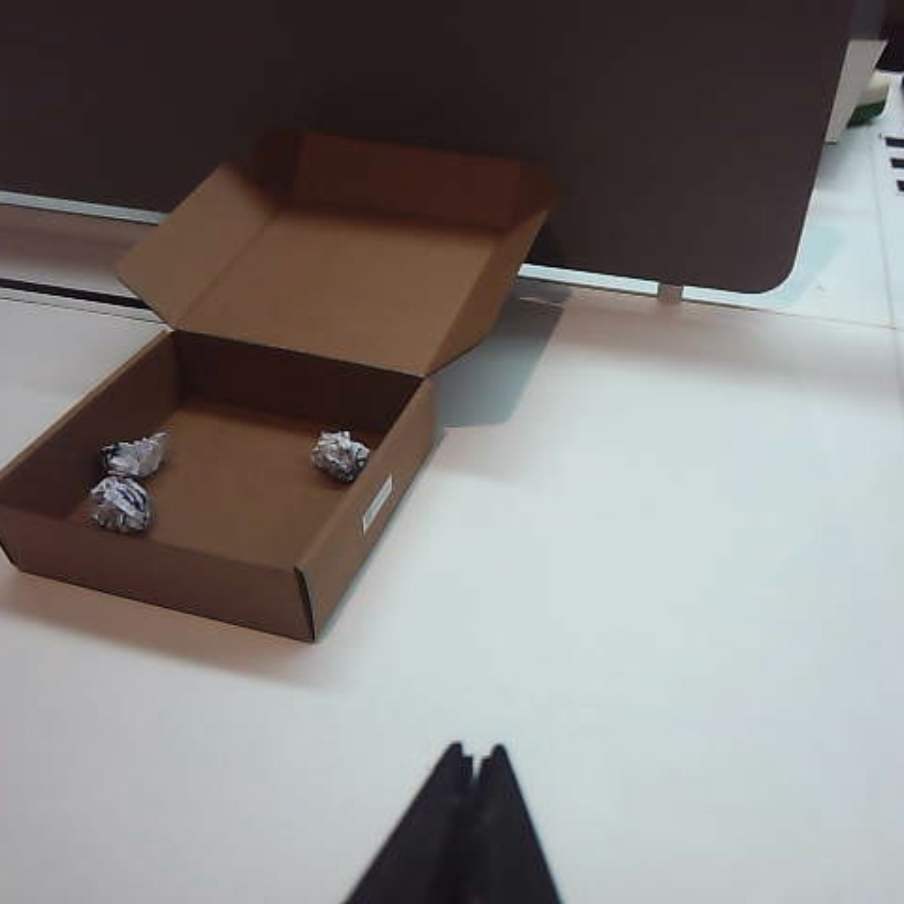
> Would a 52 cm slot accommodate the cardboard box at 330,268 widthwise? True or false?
true
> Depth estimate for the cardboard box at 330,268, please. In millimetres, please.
Approximately 671 mm.
